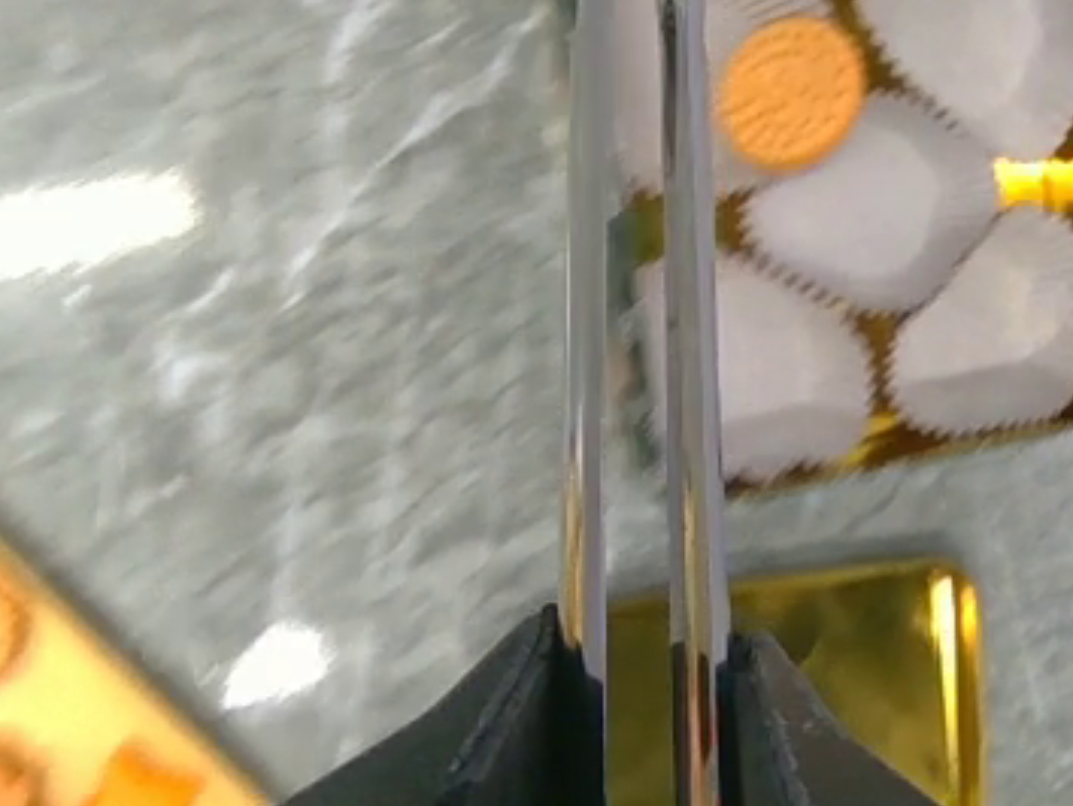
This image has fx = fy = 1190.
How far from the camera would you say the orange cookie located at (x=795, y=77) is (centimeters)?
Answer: 36.7cm.
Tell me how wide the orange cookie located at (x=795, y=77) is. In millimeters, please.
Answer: 49mm.
